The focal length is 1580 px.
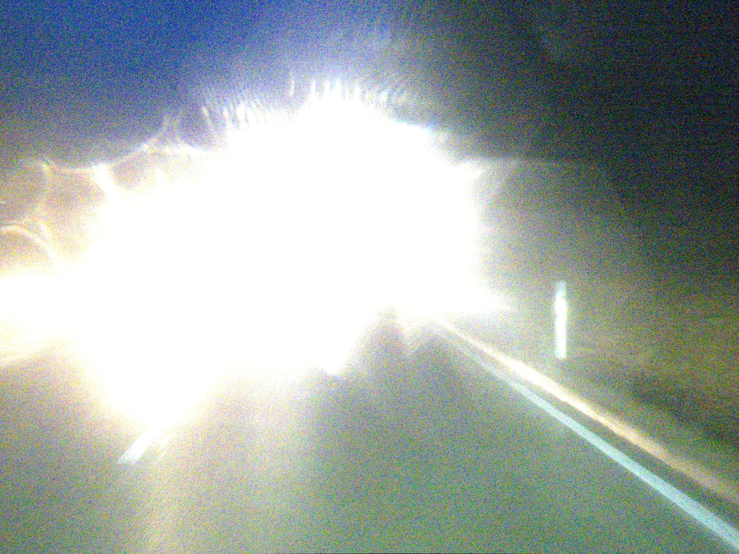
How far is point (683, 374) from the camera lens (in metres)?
17.6

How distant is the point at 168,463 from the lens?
437 inches

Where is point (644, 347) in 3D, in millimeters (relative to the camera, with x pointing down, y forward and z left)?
(886, 19892, -3458)

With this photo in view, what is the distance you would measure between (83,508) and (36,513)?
27 centimetres

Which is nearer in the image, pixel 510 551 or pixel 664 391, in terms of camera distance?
pixel 510 551

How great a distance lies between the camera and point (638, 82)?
3345 cm

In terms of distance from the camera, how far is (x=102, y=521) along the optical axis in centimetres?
882

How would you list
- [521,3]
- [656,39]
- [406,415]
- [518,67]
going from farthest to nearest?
[518,67] → [521,3] → [656,39] → [406,415]

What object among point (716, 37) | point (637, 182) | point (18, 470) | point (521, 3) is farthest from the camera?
point (521, 3)

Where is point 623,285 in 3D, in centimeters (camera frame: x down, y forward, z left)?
(13, 2685, -431)

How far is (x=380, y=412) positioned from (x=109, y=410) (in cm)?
252

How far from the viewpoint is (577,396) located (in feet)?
52.6

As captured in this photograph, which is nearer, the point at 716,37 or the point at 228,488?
the point at 228,488

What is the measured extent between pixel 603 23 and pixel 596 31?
4836 millimetres

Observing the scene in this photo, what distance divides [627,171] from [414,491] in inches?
997

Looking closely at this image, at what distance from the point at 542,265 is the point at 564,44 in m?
5.89

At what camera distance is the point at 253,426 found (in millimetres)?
13437

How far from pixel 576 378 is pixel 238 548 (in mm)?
9313

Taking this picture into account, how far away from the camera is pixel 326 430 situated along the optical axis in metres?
13.0

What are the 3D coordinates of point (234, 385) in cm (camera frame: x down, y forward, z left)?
(119, 1744, 149)

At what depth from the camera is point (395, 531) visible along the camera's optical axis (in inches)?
341

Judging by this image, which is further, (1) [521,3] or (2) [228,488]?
(1) [521,3]

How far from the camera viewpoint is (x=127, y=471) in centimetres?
1091
